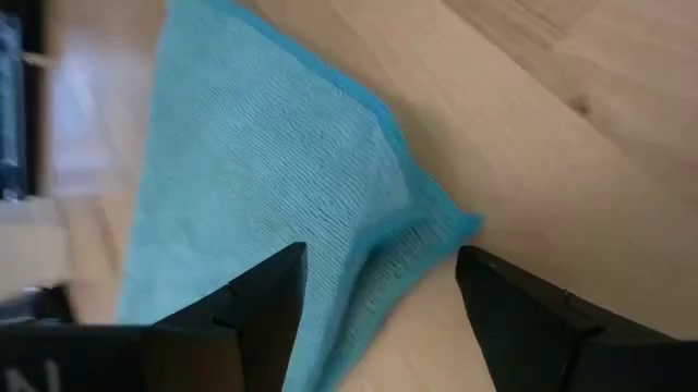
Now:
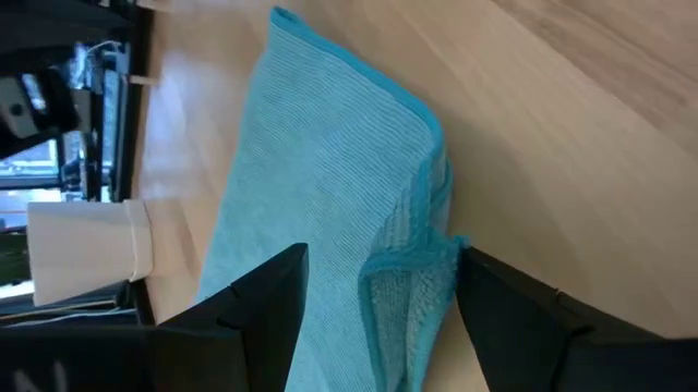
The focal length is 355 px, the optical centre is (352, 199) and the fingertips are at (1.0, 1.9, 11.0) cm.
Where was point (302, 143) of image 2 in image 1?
[214, 114]
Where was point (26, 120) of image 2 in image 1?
out of view
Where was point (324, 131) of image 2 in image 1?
[234, 99]
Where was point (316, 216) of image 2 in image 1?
[236, 189]
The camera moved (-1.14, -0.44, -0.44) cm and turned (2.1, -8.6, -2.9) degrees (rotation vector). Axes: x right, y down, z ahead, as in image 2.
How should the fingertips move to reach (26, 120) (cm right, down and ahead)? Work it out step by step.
Same point in image 1: out of view, so can't triangulate
Estimated depth ≈ 18.5 cm
Right of the camera ≈ -17.2 cm
Down from the camera ≈ -4.2 cm
Offset = (right, down, depth) − fingertips = (-17.2, -4.2, 18.5) − (1.0, 1.9, 11.0) = (-18.2, -6.1, 7.5) cm
Is that point where the fingertips would close? no
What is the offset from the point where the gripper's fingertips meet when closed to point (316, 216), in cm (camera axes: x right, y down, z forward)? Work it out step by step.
Same point in image 1: (236, 189)
Lens distortion: small
With the camera's turn undone = (236, 189) rotated by (-2.1, 8.6, 2.9) degrees = (293, 198)
Parallax in x = 293 − 316 = -23 px
Pixels from centre = 293 − 352 = -59 px
Depth = (focal length × move right − pixels from centre × move ahead) / parallax = (355 × (-1.14) − (-59) × (-0.44)) / (-23) = (-404.7 − 25.96) / (-23) = -430.66 / (-23) = 18.7 cm
Right of the camera = (x − centre x) × depth / focal length = (316 − 352) × 18.7 / 355 = -1.9 cm
Down from the camera = (y − centre y) × depth / focal length = (216 − 199) × 18.7 / 355 = 0.9 cm
Offset = (right, down, depth) − fingertips = (-1.9, 0.9, 18.7) − (1.0, 1.9, 11.0) = (-2.9, -1.0, 7.7) cm
Is that point where the fingertips would close? no
